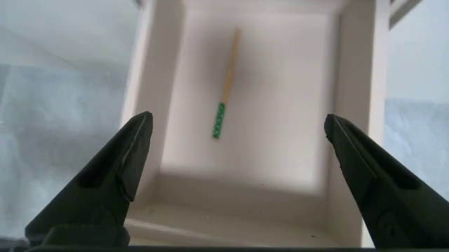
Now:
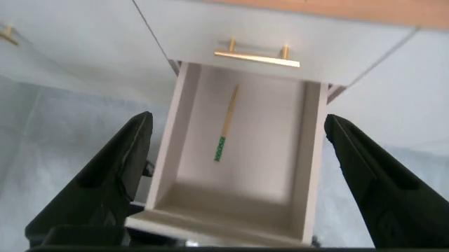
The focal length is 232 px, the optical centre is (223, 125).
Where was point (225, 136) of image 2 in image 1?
[225, 103]
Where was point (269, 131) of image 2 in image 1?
[290, 90]
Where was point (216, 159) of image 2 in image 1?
[214, 136]
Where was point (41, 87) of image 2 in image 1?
[11, 68]
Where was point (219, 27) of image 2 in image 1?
out of view
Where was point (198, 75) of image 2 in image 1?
[180, 17]
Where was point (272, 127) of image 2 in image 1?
[294, 84]
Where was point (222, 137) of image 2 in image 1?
[222, 103]
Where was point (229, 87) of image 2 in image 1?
[227, 33]
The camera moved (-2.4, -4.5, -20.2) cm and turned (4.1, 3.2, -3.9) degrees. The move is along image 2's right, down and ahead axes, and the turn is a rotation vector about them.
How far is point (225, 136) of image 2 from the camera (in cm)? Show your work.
Same point in image 1: (225, 103)
Lens distortion: small
Without the rotation = (225, 103) rotated by (-4.1, -3.2, 3.9) degrees = (213, 119)
Shift in y = 119 - 136 = -17 px
Pixels from centre = 119 - 125 = -6 px
Depth = (focal length * move down - pixels from centre * move ahead) / shift = (232 * (-4.5) - (-6) * (-20.2)) / (-17) = (-1044 - 121.2) / (-17) = -1165.2 / (-17) = 68.5 cm
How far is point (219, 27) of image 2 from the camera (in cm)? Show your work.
Same point in image 1: out of view, so can't triangulate
Estimated depth: about 34.6 cm
